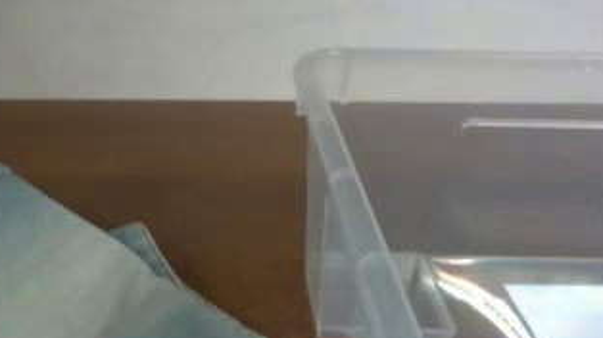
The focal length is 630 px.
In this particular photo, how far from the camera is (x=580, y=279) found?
41.4cm

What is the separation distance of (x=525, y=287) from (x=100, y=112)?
380mm

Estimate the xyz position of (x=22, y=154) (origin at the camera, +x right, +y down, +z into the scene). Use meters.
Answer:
(-0.229, -0.012, 0.483)

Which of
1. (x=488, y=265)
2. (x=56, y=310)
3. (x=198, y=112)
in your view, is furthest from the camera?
(x=198, y=112)

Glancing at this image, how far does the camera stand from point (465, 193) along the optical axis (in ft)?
1.310

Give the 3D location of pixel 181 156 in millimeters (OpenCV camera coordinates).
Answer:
(-99, -10, 505)

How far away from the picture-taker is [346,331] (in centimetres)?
34.2

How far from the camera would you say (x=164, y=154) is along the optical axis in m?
0.505

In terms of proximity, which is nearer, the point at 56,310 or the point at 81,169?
the point at 56,310

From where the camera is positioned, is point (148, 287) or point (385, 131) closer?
point (148, 287)

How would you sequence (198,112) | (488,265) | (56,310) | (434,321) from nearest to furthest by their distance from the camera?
(56,310) → (434,321) → (488,265) → (198,112)

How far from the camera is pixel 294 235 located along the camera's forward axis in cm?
42.7

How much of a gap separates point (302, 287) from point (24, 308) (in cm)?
16.4

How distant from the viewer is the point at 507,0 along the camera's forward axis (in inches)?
24.33

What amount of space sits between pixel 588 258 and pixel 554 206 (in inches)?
1.92

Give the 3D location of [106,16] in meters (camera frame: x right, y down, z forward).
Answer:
(-0.180, -0.141, 0.559)

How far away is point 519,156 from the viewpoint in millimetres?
393

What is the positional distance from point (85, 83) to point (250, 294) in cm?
32.1

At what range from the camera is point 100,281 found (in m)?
0.307

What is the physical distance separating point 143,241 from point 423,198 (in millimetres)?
171

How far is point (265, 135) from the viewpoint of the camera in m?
0.554

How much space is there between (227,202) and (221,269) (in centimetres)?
7.7

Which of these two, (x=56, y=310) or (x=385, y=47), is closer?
(x=56, y=310)
